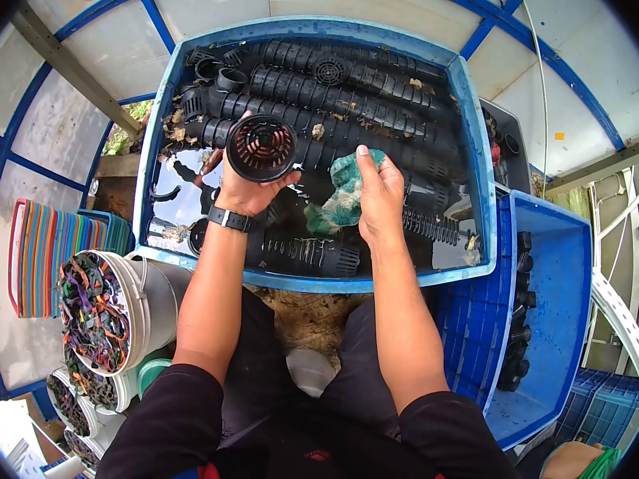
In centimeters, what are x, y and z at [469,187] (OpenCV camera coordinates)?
(35.9, -12.5, 49.6)

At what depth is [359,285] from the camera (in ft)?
1.399

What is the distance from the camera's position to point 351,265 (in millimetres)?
445

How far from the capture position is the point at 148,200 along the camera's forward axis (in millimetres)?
424

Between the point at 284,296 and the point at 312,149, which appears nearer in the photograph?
the point at 312,149

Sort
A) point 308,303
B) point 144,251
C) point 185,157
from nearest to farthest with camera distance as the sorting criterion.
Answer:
point 144,251
point 185,157
point 308,303

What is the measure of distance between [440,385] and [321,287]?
263 mm

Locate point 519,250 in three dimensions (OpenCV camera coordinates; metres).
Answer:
(0.876, 0.046, 0.802)

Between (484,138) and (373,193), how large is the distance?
40.3cm

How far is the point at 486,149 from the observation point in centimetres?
44.4

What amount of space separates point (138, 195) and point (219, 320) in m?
0.343

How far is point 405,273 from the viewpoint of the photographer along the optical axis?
30.3 cm

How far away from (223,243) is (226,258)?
2.1cm

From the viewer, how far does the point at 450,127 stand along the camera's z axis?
0.546 meters

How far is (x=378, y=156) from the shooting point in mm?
329

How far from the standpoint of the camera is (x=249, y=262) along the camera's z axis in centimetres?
44.0

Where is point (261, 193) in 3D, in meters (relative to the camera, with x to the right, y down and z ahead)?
(-0.080, -0.064, 0.330)

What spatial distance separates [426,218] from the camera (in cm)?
46.1

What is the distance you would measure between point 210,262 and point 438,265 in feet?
1.382

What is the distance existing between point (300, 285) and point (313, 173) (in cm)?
21.2

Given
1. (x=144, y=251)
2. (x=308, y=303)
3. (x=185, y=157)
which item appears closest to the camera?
(x=144, y=251)

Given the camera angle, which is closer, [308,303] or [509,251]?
[509,251]

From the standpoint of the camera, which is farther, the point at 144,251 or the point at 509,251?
the point at 509,251
